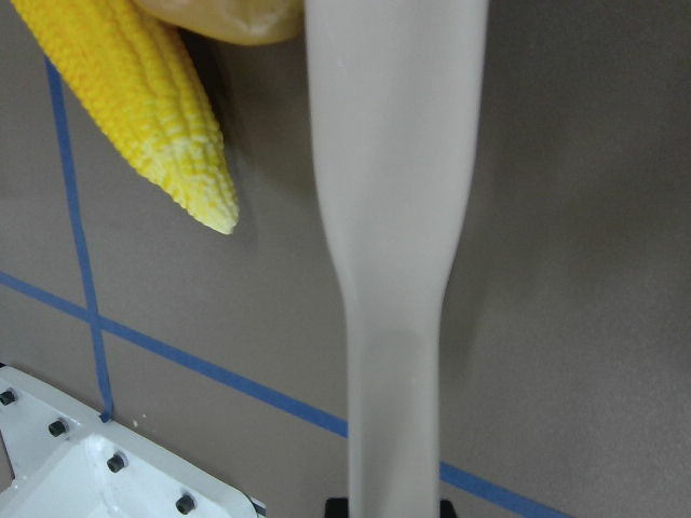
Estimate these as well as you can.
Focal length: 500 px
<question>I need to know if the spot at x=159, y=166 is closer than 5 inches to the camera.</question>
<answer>No.</answer>
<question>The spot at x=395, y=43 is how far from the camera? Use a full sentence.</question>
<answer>The camera sees the spot at x=395, y=43 at a depth of 4.1 inches.</answer>
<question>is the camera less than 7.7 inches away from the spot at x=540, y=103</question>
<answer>Yes.</answer>
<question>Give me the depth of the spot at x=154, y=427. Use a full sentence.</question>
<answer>By my estimate, the spot at x=154, y=427 is 12.5 inches from the camera.</answer>
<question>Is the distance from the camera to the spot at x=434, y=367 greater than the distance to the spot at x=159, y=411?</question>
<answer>No.</answer>
